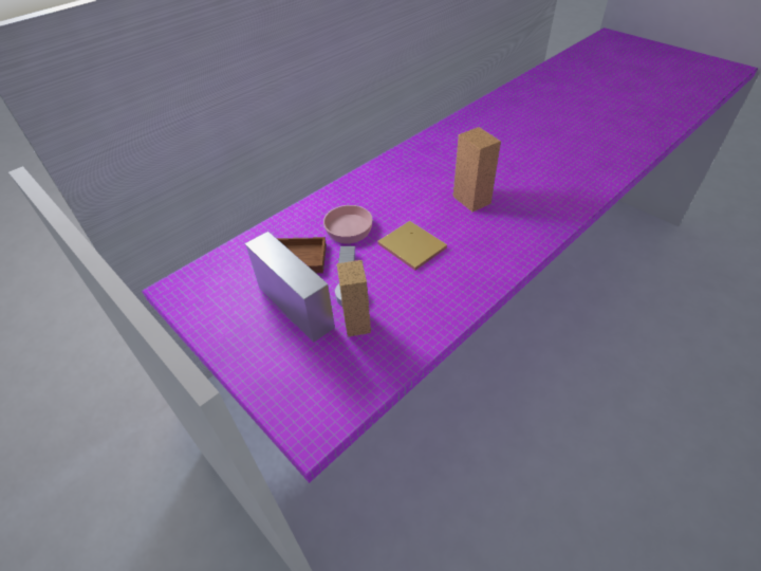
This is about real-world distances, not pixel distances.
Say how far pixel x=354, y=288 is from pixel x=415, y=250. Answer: 25.9 centimeters
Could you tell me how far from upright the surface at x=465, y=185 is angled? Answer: 0°
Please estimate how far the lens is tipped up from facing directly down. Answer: 43°
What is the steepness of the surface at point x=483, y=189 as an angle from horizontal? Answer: 90°
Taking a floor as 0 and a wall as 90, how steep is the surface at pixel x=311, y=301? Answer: 89°
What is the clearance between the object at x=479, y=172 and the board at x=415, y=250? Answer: 12.5 centimeters
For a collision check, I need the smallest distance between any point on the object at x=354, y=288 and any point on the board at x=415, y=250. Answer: 13.8 centimeters
